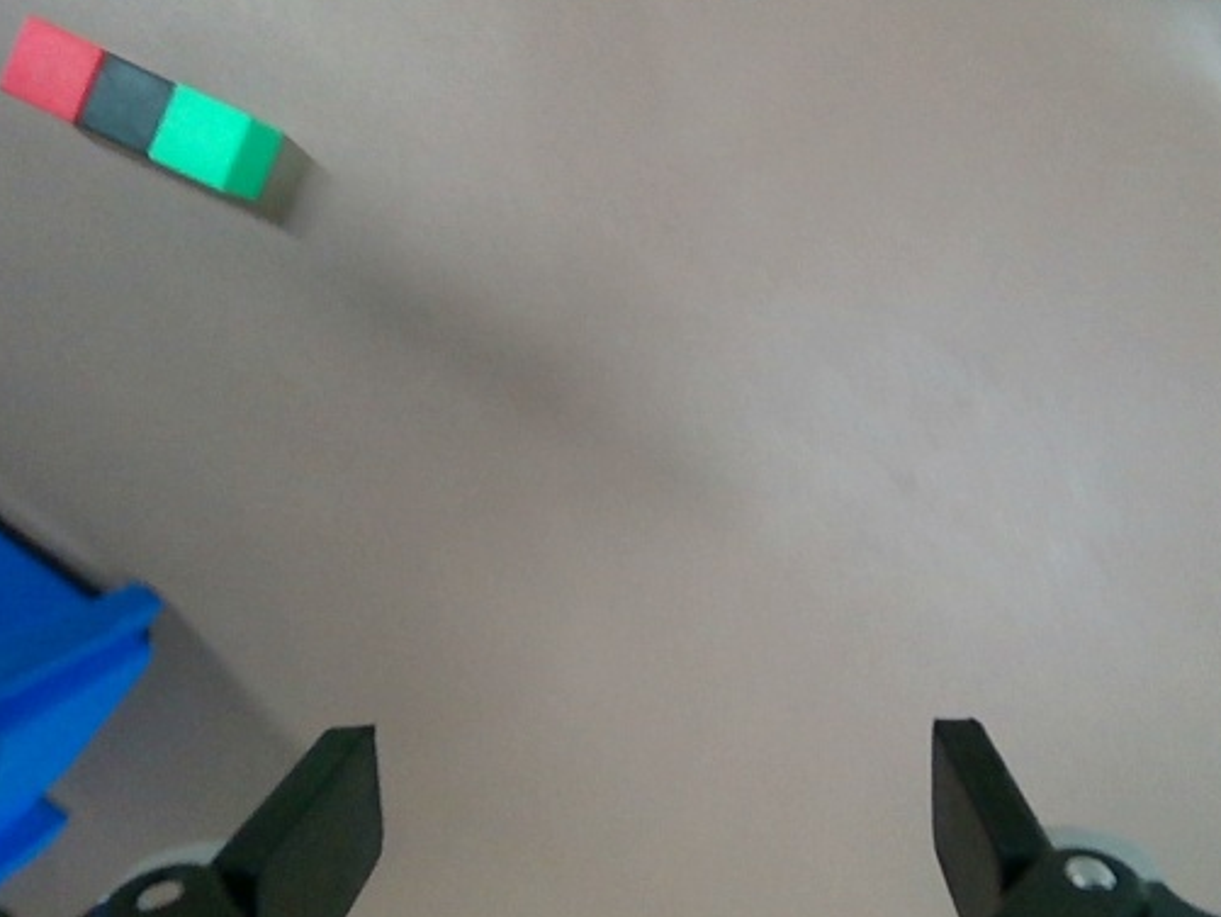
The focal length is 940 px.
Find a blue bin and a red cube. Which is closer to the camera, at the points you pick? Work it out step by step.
Blue bin: pixel (10, 723), depth ≈ 34.2 cm
Red cube: pixel (47, 64), depth ≈ 41.1 cm
Depths: 34.2 < 41.1
Closer to the camera: blue bin
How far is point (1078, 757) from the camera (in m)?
0.475
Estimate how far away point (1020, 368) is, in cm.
46.3
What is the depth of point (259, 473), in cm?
45.9
